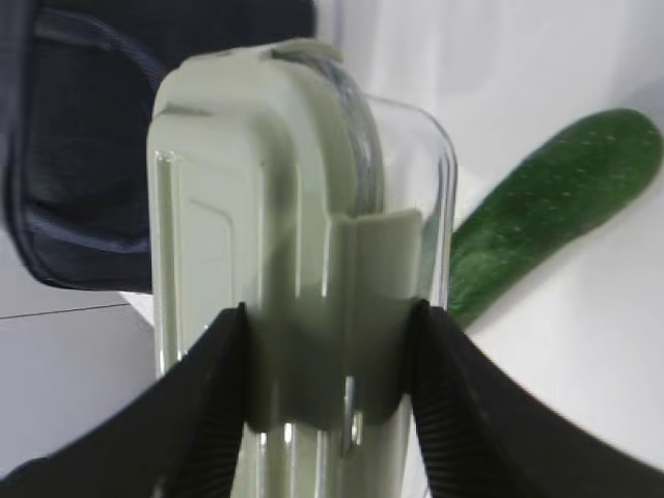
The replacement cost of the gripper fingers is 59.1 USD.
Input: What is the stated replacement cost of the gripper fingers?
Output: The stated replacement cost of the gripper fingers is 59.1 USD.
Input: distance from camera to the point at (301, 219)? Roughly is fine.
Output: About 4 inches
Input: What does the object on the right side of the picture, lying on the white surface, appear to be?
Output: A cucumber
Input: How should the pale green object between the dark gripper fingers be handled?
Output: Grip it gently but securely.
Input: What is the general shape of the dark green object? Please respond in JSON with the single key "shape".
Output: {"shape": "elongated cylinder with rounded ends"}
